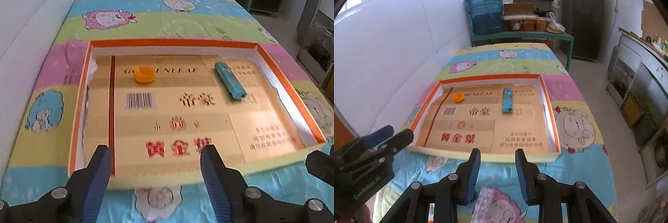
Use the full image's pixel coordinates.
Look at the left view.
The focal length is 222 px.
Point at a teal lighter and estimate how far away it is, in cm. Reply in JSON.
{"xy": [230, 81], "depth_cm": 31.0}
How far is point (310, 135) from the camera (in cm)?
24.5
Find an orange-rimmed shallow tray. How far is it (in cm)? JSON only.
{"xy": [173, 43], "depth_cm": 35.6}
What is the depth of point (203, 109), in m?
0.282
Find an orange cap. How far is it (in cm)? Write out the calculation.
Location: (144, 74)
Endpoints: (132, 76), (154, 74)
Span in pixels = sqrt((154 - 132)^2 + (76 - 74)^2) = 22 px
Real span ≈ 3.1 cm
Distance from the camera = focal length * real span / span in pixels = 222 * 3.1 / 22 = 31.3 cm
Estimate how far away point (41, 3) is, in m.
0.332
